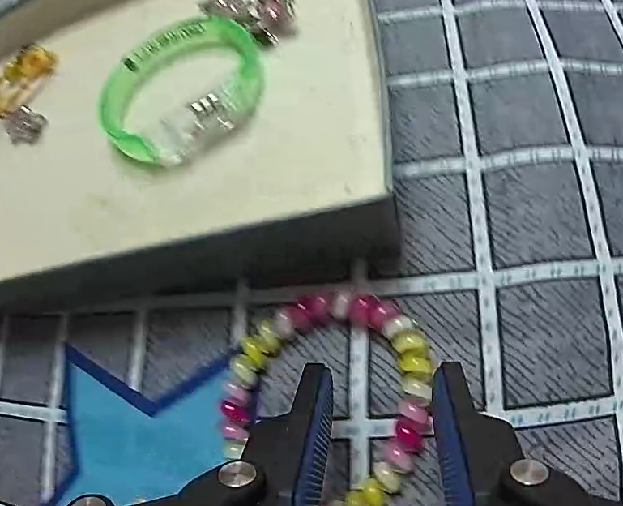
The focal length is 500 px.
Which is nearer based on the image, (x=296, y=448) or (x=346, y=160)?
(x=296, y=448)

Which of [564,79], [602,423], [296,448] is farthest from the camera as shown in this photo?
[564,79]

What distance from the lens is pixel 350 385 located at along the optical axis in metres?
0.142

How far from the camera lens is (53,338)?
17.9 cm

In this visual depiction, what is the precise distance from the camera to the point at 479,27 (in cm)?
18.9

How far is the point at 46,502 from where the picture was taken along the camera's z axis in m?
0.151

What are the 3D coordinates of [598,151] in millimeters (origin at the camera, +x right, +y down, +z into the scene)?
(99, -36, 151)

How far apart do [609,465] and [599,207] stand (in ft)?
0.272

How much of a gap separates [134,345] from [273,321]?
5.3cm

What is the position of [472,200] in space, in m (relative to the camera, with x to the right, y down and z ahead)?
(0.052, -0.017, 0.157)

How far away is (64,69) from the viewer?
0.252 meters

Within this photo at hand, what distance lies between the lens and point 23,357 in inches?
7.06

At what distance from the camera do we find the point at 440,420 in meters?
0.104

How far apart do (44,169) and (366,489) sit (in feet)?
0.661

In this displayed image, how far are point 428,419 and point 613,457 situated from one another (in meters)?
0.055

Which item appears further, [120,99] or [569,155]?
[120,99]

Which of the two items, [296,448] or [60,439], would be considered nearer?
[296,448]

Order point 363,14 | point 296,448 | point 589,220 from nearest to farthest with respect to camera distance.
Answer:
point 296,448 < point 589,220 < point 363,14

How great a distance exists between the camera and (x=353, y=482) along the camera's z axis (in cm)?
13.0

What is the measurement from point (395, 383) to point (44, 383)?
13.5 cm

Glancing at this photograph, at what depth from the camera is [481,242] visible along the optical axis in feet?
0.492

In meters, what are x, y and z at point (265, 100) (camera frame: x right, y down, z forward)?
(-0.020, -0.061, 0.196)

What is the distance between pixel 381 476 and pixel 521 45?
170 mm
